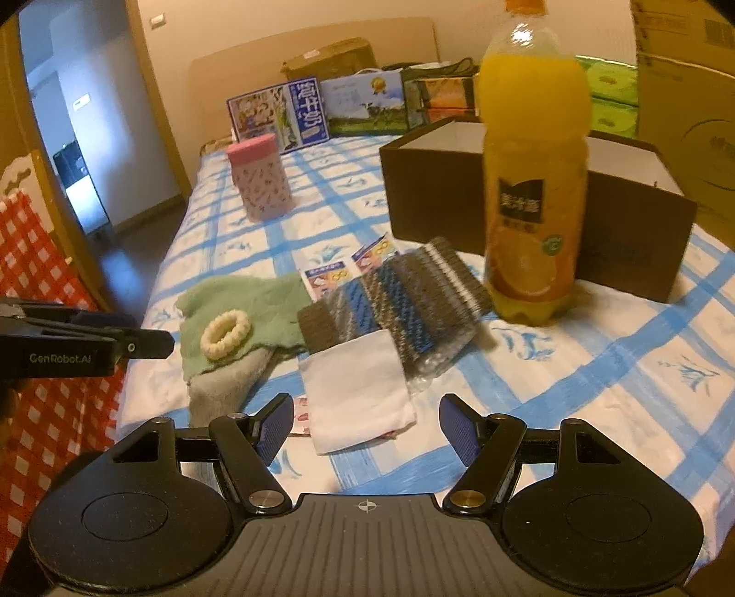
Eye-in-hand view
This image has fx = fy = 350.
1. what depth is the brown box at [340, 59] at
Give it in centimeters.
Approximately 125.7 cm.
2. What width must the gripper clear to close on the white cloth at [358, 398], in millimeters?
Probably around 71 mm.
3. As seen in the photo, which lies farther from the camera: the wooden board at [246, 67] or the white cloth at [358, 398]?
the wooden board
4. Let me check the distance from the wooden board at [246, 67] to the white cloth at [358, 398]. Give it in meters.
1.760 m
